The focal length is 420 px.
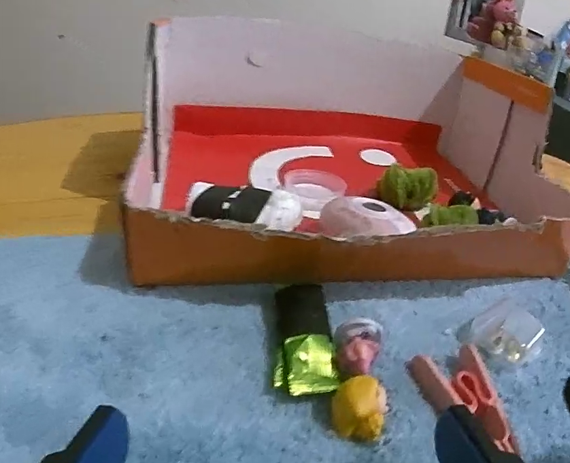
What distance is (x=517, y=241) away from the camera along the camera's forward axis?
20.3 centimetres

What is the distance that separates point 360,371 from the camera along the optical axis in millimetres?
154

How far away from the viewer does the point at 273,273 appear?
0.194 meters

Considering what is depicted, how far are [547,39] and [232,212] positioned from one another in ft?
4.981

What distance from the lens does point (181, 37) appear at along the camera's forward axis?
12.26 inches

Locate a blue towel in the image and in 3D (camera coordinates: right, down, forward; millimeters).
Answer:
[7, 367], at (-118, 53, 141)

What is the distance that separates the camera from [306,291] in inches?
7.36

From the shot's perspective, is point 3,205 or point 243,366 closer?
point 243,366

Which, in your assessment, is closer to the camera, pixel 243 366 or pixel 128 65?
pixel 243 366

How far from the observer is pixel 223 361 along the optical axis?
161 mm

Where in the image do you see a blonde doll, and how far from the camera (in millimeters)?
[358,402], 136 millimeters

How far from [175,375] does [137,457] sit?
38 mm

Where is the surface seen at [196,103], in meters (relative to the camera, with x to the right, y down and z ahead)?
(-0.075, -0.113, 0.344)

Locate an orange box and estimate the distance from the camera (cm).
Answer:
[347, 258], 19.0 cm

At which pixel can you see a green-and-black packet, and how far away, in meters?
[303,347], 0.162 meters

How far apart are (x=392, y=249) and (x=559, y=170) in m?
0.464

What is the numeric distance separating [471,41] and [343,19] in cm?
46.8

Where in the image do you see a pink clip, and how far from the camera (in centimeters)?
(467, 391), 14.9 centimeters

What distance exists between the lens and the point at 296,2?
1.139 meters

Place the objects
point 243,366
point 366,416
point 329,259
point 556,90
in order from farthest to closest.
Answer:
point 556,90 → point 329,259 → point 243,366 → point 366,416

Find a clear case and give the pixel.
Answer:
[504,341]

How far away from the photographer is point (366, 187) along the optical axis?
312 mm

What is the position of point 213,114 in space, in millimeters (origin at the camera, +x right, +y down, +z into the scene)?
(-61, -103, 351)
